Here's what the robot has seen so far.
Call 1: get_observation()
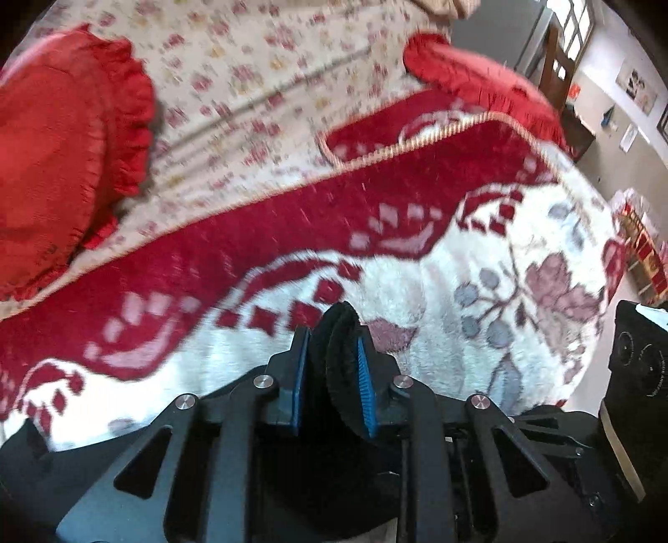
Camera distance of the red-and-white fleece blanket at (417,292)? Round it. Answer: 0.22m
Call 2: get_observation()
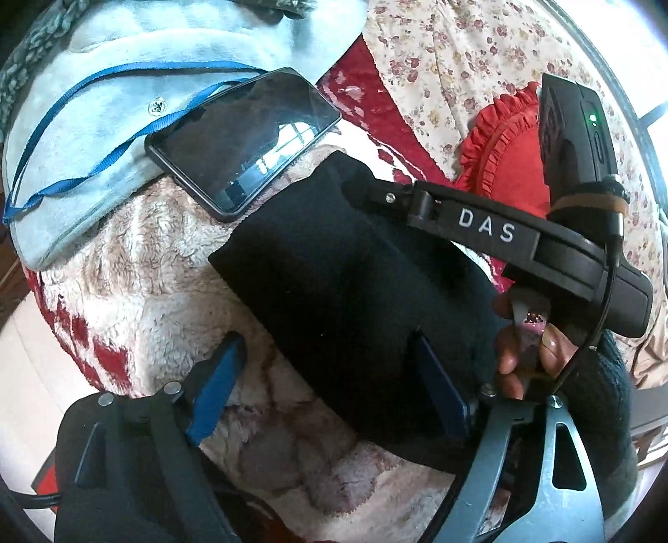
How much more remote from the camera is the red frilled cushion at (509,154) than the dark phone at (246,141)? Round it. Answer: 0.15m
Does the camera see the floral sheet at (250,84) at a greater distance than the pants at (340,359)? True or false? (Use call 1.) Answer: True
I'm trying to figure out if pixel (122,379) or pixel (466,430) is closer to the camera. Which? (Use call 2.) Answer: Pixel (466,430)
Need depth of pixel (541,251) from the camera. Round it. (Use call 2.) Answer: 0.07m
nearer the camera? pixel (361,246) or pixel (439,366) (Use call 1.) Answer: Pixel (439,366)
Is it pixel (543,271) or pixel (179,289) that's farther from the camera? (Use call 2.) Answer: Pixel (179,289)
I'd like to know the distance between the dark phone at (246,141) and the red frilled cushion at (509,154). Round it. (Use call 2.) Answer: 0.38m
